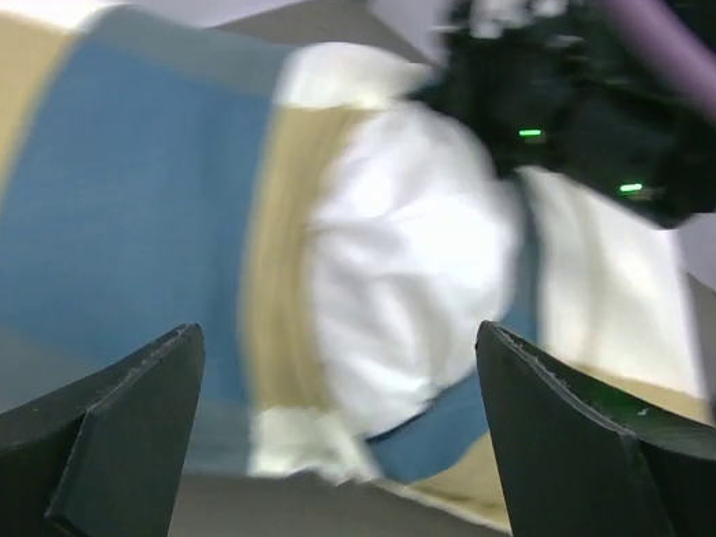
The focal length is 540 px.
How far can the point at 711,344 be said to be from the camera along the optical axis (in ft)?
1.88

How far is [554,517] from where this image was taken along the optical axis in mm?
97

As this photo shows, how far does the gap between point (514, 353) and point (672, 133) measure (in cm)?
12.3

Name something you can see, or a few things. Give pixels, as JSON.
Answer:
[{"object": "plump pillow", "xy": [415, 267]}]

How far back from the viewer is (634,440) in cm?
7.5

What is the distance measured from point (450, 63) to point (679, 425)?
0.702 ft

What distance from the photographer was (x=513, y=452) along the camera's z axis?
120mm

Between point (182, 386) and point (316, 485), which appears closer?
point (182, 386)

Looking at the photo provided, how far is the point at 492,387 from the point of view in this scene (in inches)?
5.38

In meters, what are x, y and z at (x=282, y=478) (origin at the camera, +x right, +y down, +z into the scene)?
(-0.057, 0.159, 0.402)

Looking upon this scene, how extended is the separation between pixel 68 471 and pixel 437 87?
241 millimetres

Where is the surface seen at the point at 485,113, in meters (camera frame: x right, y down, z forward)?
(0.061, -0.074, 0.257)

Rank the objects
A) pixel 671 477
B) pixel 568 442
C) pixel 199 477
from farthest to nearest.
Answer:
pixel 199 477 → pixel 568 442 → pixel 671 477

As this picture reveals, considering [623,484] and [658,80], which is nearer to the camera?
[623,484]

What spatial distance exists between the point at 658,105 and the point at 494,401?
127 mm

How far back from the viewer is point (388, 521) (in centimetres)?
40.4

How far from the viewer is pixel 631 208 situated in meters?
0.21

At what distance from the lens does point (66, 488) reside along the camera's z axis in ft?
0.25
